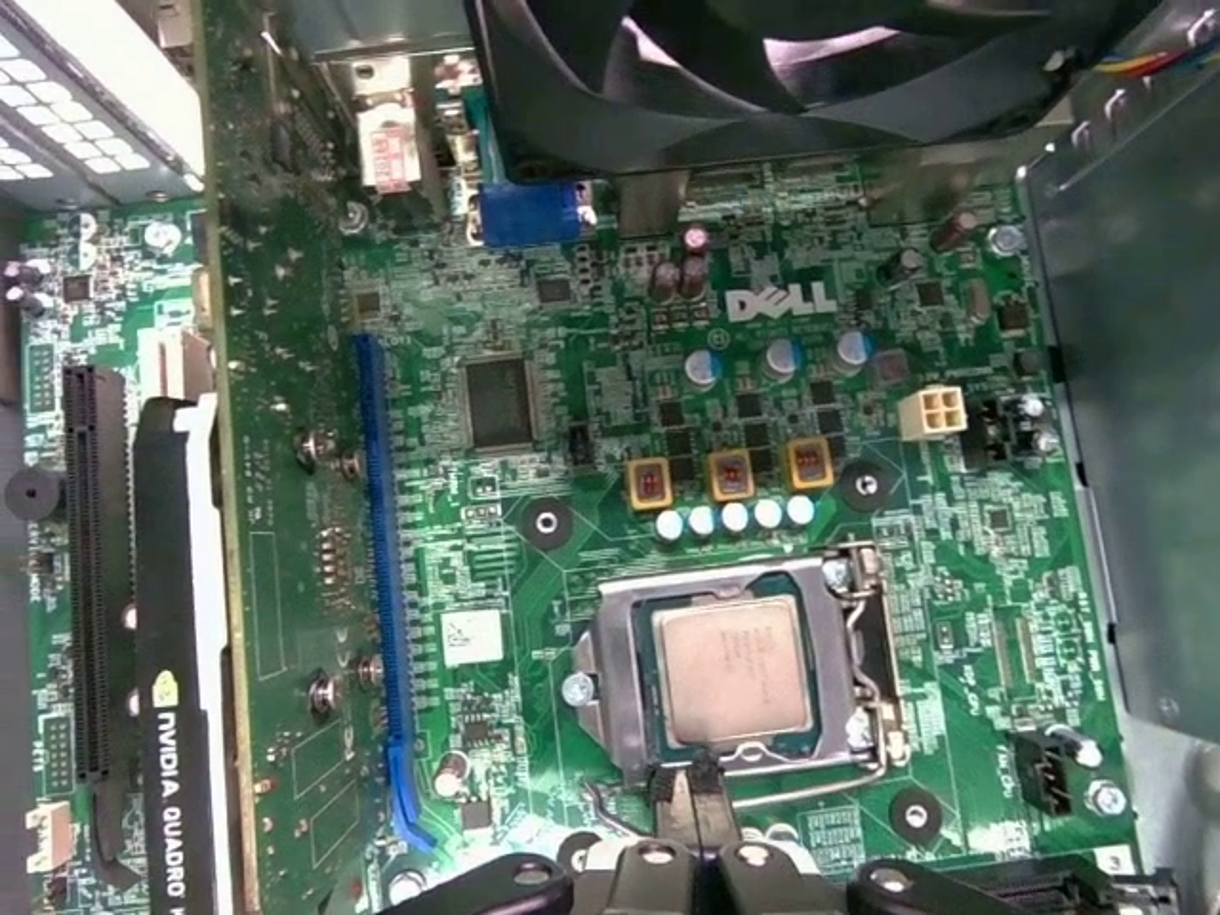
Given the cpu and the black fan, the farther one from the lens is the cpu.
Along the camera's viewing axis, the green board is 17.9 cm out.
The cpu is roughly 3.1 cm across.
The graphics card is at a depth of 10.1 cm.
